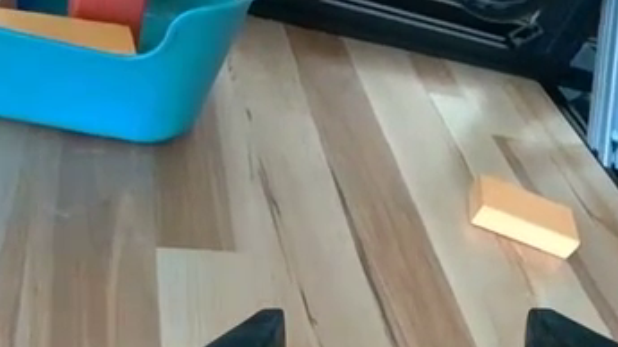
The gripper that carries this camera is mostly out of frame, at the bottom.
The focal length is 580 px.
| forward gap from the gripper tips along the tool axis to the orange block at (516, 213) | 20 cm |
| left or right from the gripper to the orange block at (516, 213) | right |
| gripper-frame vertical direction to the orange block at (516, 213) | down |
